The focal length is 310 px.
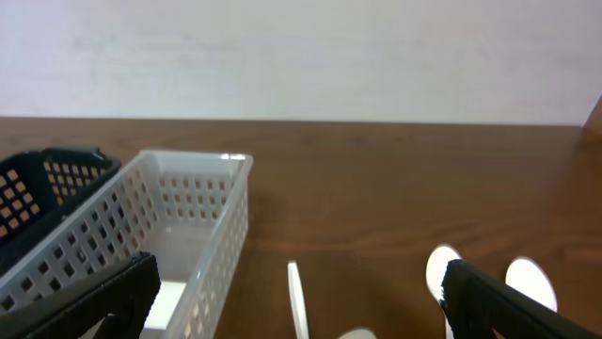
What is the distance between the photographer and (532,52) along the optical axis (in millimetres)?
531

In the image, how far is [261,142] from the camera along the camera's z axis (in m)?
0.534

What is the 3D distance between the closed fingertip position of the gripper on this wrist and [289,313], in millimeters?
190

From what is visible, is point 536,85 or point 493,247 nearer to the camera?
point 493,247

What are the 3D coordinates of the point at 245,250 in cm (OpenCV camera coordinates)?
(-5.5, 8.7, 32.3)

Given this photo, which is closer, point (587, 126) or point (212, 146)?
point (212, 146)

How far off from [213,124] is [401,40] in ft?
1.237

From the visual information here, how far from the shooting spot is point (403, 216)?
0.372 m

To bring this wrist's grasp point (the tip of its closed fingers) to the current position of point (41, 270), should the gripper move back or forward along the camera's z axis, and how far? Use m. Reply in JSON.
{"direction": "forward", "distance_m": 0.111}

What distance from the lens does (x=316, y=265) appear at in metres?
0.308

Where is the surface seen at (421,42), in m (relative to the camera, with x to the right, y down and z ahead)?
(0.215, -0.218, 0.529)

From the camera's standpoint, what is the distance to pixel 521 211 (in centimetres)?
38.0

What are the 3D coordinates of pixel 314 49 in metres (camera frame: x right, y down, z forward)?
(0.029, -0.210, 0.541)

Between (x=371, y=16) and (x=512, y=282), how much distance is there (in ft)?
1.424

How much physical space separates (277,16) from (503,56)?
406 mm

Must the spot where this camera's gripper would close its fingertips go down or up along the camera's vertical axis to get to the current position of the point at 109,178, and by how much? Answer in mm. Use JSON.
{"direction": "up", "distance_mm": 25}

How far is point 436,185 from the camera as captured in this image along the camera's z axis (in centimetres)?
42.5

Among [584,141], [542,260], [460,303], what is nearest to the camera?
[460,303]

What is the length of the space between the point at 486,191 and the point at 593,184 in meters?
0.164

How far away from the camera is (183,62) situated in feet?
1.836

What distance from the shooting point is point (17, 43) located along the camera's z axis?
1.810 feet

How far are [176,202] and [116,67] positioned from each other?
14.84 inches

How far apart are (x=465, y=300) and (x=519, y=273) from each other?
0.867 feet

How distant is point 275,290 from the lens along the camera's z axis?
28.2 centimetres

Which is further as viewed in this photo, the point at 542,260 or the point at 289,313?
the point at 542,260

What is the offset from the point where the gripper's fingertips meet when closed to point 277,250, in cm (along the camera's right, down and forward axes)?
(-2.2, 5.2, 23.0)

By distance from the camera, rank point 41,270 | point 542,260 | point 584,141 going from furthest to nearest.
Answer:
point 584,141, point 542,260, point 41,270
